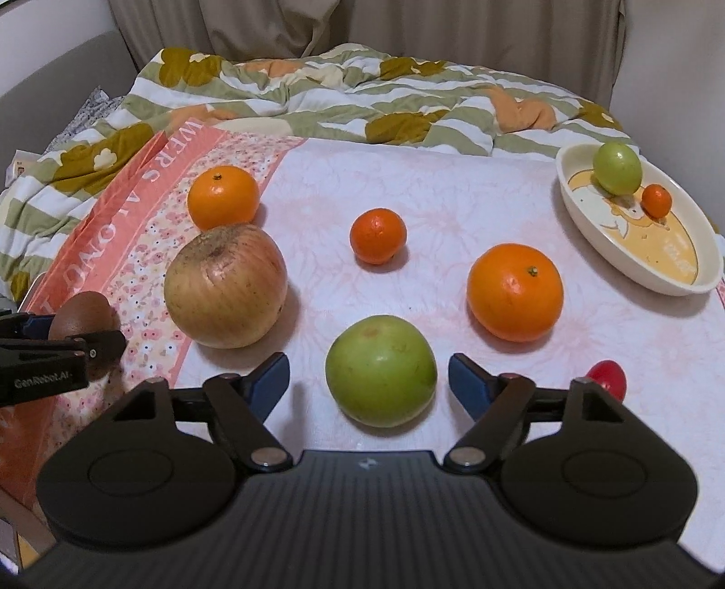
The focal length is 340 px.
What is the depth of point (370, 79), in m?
0.93
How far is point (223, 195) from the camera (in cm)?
22.7
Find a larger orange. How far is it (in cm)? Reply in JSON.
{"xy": [514, 295], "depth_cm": 16.6}
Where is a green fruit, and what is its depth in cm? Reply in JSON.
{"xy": [381, 373], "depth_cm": 14.0}
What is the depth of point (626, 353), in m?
0.18
